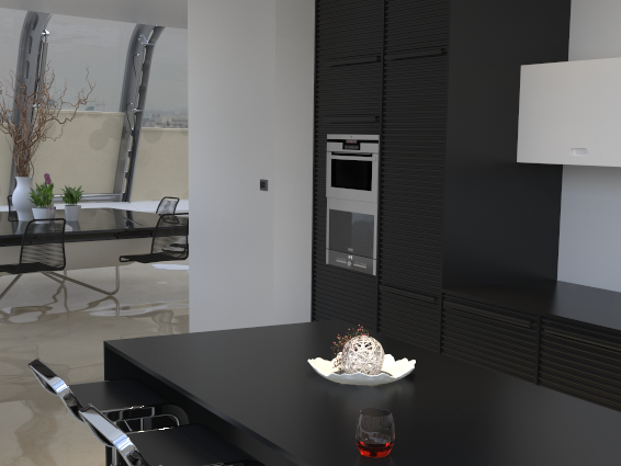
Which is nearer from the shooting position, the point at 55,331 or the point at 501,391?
the point at 501,391

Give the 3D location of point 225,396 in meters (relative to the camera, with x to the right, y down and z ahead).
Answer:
(-0.25, 0.49, 2.89)

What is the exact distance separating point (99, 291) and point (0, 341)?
7.61ft

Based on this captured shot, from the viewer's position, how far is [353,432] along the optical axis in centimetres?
253

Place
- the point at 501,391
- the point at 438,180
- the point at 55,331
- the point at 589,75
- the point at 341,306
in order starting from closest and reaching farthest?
the point at 501,391 < the point at 589,75 < the point at 438,180 < the point at 341,306 < the point at 55,331

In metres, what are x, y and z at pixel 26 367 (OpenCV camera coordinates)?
(-1.97, 0.94, 6.88)

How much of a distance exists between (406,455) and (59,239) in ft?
23.0

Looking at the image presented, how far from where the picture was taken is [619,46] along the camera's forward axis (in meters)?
5.02

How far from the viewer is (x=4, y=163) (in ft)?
40.3

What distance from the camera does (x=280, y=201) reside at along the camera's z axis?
6166 mm

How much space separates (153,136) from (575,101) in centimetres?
939

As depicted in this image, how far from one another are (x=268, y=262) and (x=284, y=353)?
279 cm

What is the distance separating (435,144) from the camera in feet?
16.8

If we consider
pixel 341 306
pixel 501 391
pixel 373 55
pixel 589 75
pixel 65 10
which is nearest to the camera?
pixel 501 391

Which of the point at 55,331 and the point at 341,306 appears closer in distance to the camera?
the point at 341,306

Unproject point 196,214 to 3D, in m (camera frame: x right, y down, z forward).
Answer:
(-0.84, -0.14, 7.33)

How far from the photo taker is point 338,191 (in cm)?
598

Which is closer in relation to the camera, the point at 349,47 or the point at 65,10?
the point at 349,47

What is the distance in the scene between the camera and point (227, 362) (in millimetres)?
3330

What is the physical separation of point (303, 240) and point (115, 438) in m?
3.82

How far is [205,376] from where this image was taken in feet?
10.3

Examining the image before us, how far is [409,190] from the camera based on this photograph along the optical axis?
5.33 metres

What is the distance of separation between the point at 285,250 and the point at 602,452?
3.97 metres
